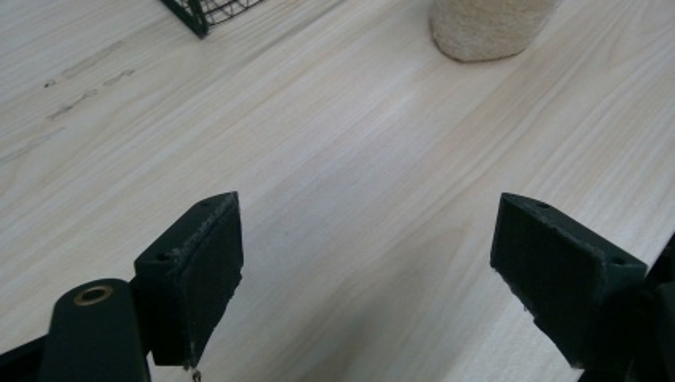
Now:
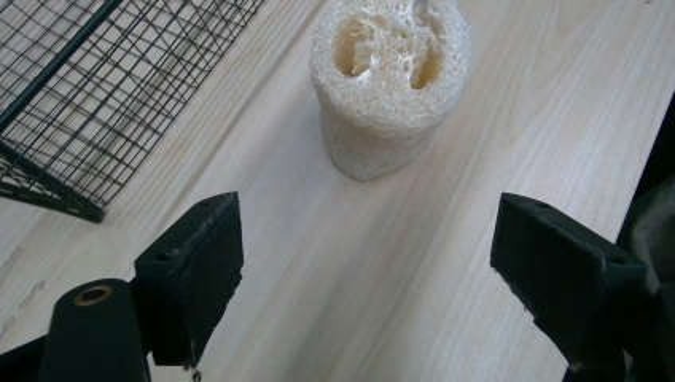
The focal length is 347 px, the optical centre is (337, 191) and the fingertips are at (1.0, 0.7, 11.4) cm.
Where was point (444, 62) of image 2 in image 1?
out of view
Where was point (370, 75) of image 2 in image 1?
out of view
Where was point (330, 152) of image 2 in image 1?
[433, 32]
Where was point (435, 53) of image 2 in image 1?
out of view
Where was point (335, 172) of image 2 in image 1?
[434, 51]
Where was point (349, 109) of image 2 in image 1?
out of view
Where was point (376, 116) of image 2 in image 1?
out of view
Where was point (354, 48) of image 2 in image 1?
out of view
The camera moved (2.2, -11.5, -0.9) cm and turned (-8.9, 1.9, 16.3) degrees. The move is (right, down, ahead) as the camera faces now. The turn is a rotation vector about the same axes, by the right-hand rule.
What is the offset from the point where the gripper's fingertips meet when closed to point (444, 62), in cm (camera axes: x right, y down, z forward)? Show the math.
Match in image 1: out of view, so can't triangulate
Estimated depth ~ 12.5 cm
Right of the camera = (x - centre x) * depth / focal length = (444 - 337) * 12.5 / 347 = 3.9 cm
Down from the camera = (y - centre y) * depth / focal length = (62 - 191) * 12.5 / 347 = -4.6 cm
Offset = (right, down, depth) - fingertips = (3.9, -4.6, 12.5) - (1.0, 0.7, 11.4) = (2.9, -5.3, 1.1) cm
Would closing now pinch that exact spot? no
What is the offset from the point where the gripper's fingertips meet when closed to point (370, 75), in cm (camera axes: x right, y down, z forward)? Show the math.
Match in image 1: out of view, so can't triangulate
Estimated depth ~ 13.2 cm
Right of the camera = (x - centre x) * depth / focal length = (370 - 337) * 13.2 / 347 = 1.3 cm
Down from the camera = (y - centre y) * depth / focal length = (75 - 191) * 13.2 / 347 = -4.4 cm
Offset = (right, down, depth) - fingertips = (1.3, -4.4, 13.2) - (1.0, 0.7, 11.4) = (0.3, -5.1, 1.8) cm
Would closing now pinch that exact spot? no
